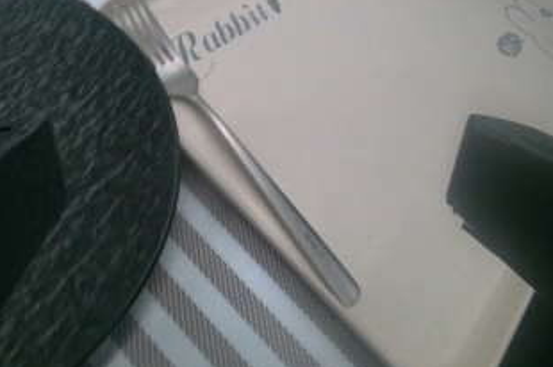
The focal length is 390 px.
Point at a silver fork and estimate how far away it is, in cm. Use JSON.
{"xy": [136, 18], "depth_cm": 22.6}
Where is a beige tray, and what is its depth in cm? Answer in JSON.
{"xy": [346, 84], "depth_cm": 24.0}
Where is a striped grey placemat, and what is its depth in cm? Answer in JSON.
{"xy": [227, 319], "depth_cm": 16.8}
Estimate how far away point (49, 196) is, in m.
0.080
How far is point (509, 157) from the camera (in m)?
0.072
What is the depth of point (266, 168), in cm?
20.4
